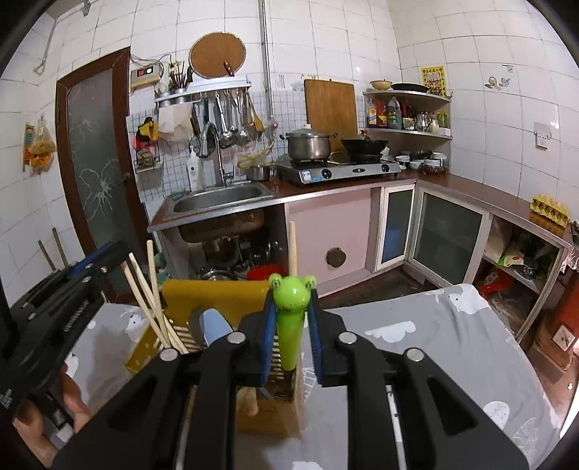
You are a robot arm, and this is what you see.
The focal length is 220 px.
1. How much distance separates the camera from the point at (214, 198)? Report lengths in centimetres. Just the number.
107.3
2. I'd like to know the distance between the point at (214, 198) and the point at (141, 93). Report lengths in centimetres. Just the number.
89.8
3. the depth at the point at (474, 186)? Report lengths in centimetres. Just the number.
110.2
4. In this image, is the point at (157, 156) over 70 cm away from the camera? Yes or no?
yes
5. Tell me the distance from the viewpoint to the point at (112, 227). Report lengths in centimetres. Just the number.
120.6
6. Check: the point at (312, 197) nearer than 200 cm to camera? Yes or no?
yes
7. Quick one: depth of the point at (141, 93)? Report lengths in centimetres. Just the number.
93.6
